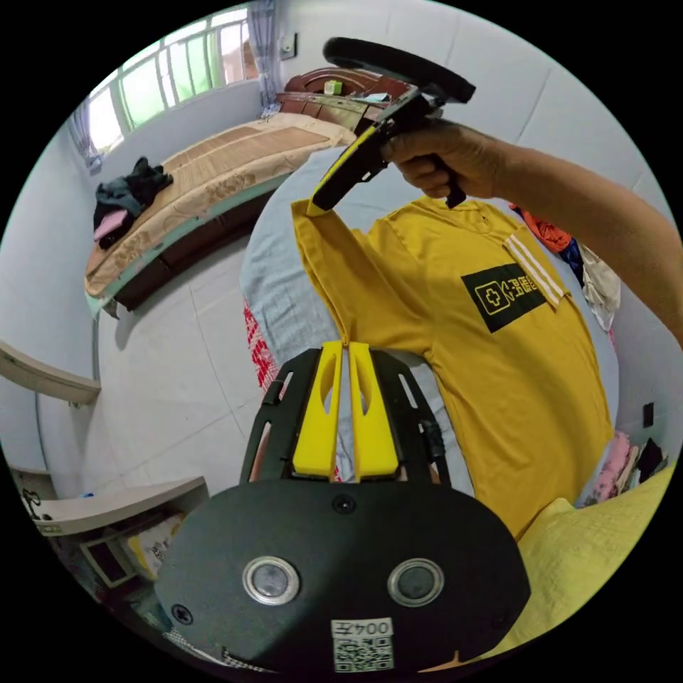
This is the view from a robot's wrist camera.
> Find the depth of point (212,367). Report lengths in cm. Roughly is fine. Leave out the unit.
124
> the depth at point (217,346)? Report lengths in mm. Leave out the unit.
1289
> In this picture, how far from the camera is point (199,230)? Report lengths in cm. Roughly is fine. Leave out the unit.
125
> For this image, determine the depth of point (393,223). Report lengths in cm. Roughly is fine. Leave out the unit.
39
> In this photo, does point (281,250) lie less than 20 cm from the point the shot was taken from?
Nope
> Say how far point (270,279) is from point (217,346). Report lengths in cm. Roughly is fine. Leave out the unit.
125
